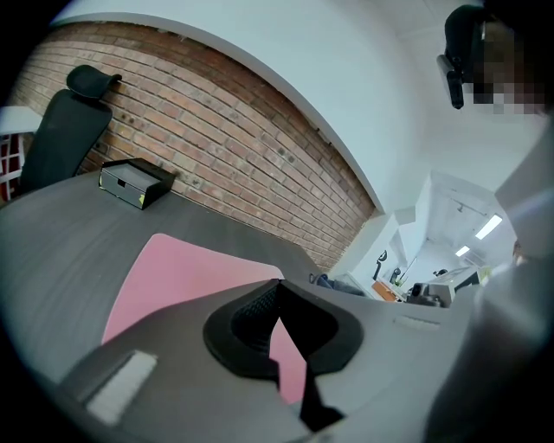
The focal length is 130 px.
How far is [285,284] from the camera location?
9.5cm

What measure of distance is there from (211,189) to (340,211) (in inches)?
36.54

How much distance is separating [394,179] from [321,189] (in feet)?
2.407

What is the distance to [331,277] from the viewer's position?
128.8 centimetres

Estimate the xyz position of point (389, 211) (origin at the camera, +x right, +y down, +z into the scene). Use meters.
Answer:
(1.083, -0.055, 1.043)

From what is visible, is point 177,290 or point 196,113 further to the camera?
point 196,113

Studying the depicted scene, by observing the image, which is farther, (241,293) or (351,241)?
(351,241)

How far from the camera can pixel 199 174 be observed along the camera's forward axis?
0.546 metres

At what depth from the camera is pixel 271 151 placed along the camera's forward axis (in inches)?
24.69

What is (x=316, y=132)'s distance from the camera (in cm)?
66.3

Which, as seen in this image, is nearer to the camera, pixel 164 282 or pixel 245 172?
pixel 164 282

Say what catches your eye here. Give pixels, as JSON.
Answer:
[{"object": "small black box", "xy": [133, 182]}, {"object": "black office chair", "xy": [65, 130]}]

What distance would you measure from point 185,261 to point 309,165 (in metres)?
0.747

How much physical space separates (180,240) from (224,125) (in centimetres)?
51.8

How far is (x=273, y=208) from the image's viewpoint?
765 mm

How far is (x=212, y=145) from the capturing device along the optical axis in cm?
51.8

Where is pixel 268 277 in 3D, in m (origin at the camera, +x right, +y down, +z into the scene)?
(-0.030, 0.206, 0.423)

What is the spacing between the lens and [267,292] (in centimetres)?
8.5
